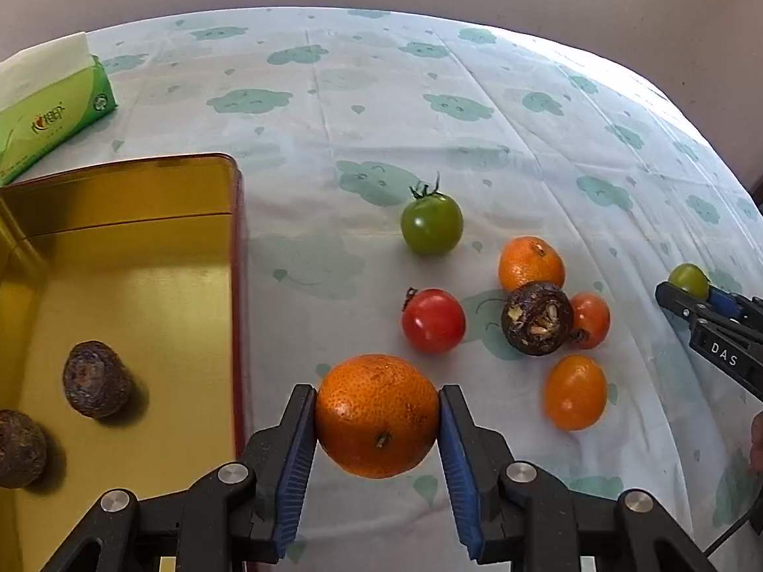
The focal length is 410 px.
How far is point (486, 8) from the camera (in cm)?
66.4
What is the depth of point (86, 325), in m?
0.178
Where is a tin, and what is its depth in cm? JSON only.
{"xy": [72, 214], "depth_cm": 19.4}
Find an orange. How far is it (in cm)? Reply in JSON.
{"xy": [376, 415], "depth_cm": 10.1}
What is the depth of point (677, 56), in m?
0.756
